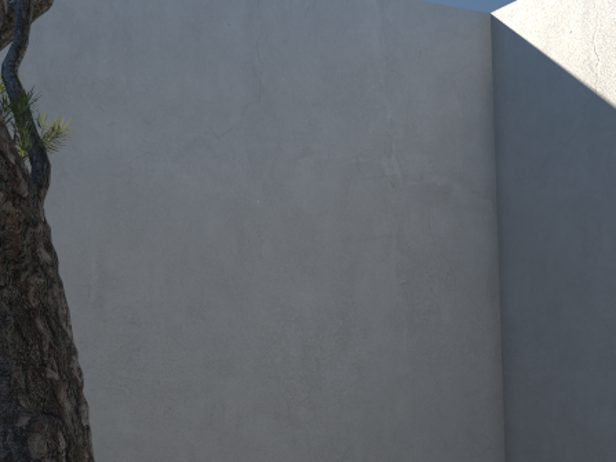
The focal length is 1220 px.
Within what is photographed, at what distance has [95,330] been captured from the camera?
4541 millimetres

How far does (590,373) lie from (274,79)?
1.77m

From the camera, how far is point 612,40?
16.6 ft

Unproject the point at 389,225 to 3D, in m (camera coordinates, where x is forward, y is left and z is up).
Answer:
(5.30, -0.35, 0.02)

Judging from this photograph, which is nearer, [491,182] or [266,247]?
[266,247]

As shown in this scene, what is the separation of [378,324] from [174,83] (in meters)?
1.32

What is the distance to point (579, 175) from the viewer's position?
5174mm

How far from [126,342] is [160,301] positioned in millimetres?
218

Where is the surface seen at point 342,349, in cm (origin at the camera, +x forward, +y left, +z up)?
(508, -14, -50)

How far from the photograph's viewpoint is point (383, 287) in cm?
524

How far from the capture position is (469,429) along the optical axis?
5362 millimetres

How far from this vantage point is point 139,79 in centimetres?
480

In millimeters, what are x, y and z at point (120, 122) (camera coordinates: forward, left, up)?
(4725, 718, 412)

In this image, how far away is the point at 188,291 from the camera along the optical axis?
15.6ft

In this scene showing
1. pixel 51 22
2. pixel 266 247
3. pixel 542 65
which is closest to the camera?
pixel 51 22

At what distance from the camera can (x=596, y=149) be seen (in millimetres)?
5101

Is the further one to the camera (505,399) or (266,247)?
(505,399)

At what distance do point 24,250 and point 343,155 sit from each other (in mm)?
3806

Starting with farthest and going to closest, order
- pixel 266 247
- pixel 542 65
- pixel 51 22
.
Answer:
1. pixel 542 65
2. pixel 266 247
3. pixel 51 22

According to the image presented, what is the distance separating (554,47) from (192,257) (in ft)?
6.03

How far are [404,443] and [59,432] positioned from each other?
389 centimetres

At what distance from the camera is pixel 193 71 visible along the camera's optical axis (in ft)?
16.2

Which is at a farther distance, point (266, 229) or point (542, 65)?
point (542, 65)
